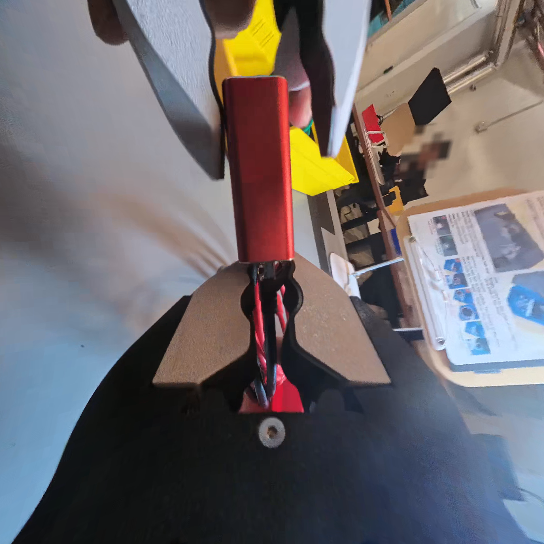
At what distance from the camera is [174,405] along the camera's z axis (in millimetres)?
58

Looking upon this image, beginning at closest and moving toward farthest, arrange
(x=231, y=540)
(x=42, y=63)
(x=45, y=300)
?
(x=231, y=540) → (x=45, y=300) → (x=42, y=63)

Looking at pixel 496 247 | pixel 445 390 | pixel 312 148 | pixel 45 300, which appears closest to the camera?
pixel 445 390

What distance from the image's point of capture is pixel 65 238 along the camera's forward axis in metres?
0.14

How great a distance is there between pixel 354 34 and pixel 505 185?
16.543 ft

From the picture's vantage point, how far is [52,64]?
0.16 m

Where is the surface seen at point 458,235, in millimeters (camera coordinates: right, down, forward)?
(351, -69, 431)

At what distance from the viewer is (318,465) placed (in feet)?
0.15

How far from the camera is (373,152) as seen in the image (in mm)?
2048

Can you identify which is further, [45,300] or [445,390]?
[45,300]

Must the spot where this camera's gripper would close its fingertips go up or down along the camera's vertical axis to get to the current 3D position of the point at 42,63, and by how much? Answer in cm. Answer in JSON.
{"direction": "up", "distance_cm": 13.6}

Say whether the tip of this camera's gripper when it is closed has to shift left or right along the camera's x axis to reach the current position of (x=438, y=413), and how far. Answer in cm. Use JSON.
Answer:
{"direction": "right", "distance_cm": 4.2}

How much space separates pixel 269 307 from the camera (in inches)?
4.22

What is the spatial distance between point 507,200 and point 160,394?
61.1cm

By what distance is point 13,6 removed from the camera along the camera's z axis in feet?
0.50

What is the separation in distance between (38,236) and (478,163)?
17.216ft

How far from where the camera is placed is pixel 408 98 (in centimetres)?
442.6

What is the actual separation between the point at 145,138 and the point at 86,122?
0.04m

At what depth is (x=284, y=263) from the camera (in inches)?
4.65

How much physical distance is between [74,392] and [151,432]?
124 millimetres

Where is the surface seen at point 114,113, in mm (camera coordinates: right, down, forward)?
(-132, -133, 191)

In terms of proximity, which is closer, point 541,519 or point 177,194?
point 177,194

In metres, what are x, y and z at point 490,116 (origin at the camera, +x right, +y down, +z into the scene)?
(3.531, -2.507, 3.682)

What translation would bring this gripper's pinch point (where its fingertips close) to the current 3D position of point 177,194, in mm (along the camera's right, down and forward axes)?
(-92, -68, 80)

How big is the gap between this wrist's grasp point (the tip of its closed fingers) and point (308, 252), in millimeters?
305

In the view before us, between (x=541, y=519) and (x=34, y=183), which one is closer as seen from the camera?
(x=34, y=183)
